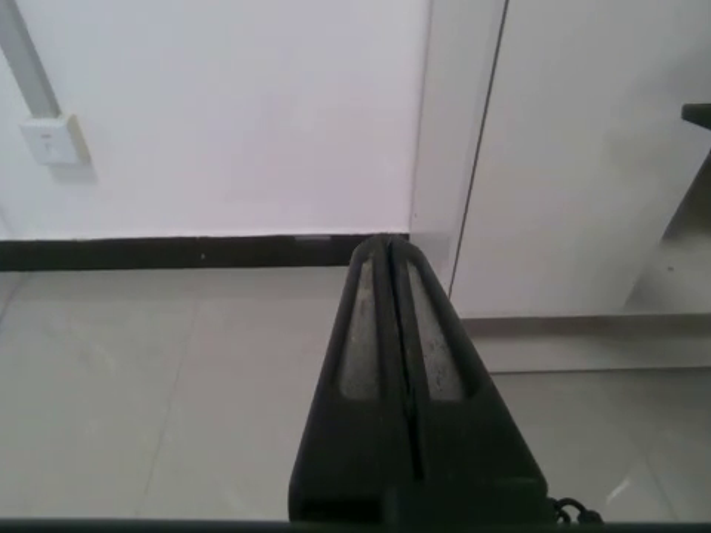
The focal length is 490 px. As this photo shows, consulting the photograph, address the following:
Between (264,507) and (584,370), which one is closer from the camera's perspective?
(264,507)

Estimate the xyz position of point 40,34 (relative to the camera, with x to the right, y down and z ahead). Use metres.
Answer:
(-0.331, -0.244, 0.498)

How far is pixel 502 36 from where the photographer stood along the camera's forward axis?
0.327 metres

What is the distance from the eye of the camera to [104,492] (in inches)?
18.68

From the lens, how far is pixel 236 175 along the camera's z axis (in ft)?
2.010

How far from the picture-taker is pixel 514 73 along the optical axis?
13.54 inches

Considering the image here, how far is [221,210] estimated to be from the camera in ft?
2.108

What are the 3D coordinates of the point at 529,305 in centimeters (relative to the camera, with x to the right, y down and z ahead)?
(18.3, 4.2, 51.0)

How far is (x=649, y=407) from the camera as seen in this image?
1.877 ft

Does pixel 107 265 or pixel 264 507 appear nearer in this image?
pixel 264 507

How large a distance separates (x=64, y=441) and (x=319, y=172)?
0.426 metres

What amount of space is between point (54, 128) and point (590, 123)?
21.70 inches

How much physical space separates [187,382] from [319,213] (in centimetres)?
27.4

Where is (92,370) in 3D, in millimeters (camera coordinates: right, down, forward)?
(-319, 127, 573)

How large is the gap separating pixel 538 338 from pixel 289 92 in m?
0.427

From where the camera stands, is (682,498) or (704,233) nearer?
(682,498)

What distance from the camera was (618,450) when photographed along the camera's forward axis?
531 mm

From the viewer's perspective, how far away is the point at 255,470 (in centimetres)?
49.6

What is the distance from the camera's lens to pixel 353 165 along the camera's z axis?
0.617m

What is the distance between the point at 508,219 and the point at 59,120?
0.499 metres

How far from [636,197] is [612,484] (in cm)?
30.0
